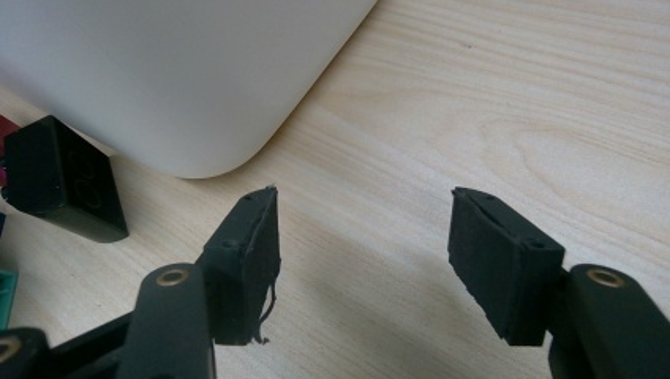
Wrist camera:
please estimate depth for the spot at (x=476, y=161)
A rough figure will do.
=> 134 mm
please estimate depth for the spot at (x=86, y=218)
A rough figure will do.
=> 123 mm
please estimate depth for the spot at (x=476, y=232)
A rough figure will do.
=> 82 mm
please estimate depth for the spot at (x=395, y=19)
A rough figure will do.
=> 177 mm
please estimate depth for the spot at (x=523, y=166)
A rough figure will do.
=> 130 mm
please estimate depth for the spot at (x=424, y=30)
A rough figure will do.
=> 171 mm
